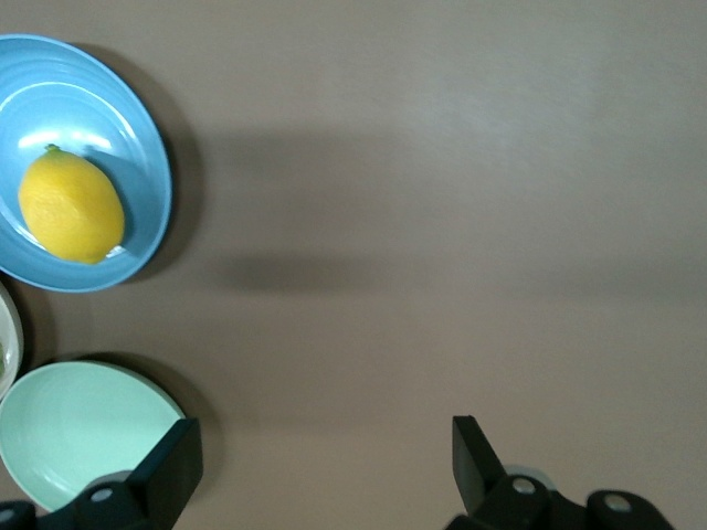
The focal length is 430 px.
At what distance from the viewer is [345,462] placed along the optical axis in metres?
0.431

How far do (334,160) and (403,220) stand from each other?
7.4 cm

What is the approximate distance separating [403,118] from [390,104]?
0.015 meters

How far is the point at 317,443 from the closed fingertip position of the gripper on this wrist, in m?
0.289

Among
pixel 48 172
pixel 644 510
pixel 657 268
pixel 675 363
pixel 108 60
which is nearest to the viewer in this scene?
pixel 644 510

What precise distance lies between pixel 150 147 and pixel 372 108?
17.6 centimetres

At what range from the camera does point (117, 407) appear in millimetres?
418

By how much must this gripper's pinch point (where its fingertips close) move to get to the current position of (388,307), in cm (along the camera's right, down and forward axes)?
(3.9, -2.4, 21.3)

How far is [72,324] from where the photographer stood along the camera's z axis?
1.321 feet

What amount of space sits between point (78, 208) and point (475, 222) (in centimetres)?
30.1

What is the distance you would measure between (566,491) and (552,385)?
126mm

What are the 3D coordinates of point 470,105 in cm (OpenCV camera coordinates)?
(8.7, -12.3, 32.4)

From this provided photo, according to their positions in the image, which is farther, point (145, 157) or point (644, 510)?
point (145, 157)

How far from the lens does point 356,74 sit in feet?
1.057

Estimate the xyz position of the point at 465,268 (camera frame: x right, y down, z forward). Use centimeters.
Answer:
(9.3, 0.2, 36.2)

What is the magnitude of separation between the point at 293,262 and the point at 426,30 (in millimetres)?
208

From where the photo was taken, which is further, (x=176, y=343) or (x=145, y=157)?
(x=176, y=343)

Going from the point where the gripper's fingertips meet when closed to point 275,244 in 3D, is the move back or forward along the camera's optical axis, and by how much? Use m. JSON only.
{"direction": "forward", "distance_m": 0.203}

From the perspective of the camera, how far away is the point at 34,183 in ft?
0.986

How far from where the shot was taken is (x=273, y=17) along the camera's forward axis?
0.314 m

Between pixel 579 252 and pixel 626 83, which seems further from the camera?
pixel 579 252

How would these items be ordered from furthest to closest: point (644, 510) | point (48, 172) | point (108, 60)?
1. point (108, 60)
2. point (48, 172)
3. point (644, 510)

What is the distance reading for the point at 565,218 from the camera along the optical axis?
1.130 feet

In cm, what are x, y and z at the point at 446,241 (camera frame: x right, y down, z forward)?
(7.6, -2.1, 35.6)

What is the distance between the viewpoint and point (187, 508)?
0.462 metres

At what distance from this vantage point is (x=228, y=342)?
39.8 centimetres

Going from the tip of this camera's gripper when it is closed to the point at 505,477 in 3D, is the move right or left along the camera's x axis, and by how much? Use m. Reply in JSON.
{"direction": "right", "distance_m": 0.050}
